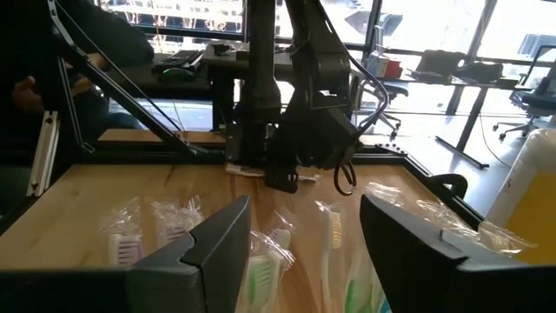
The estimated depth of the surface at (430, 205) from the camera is 539 mm.
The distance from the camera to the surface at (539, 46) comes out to 3555 mm.
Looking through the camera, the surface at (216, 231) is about 73 mm away.
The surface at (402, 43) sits 3432 mm from the camera.
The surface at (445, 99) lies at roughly 3561 mm from the camera.
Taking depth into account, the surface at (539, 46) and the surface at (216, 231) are 4980 mm apart.
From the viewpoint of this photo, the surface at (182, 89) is 928 mm away.
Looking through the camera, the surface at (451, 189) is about 581 mm away.
